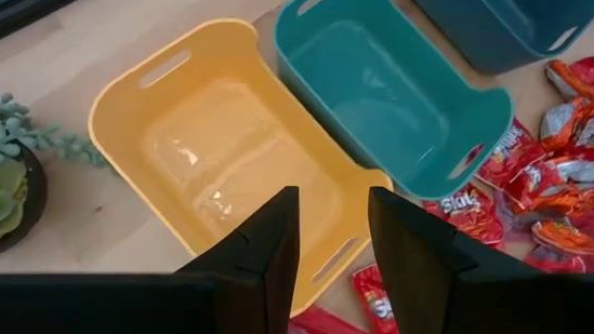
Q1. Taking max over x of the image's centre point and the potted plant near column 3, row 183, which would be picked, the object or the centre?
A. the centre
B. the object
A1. A.

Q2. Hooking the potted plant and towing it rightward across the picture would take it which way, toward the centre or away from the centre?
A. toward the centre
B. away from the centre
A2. A.

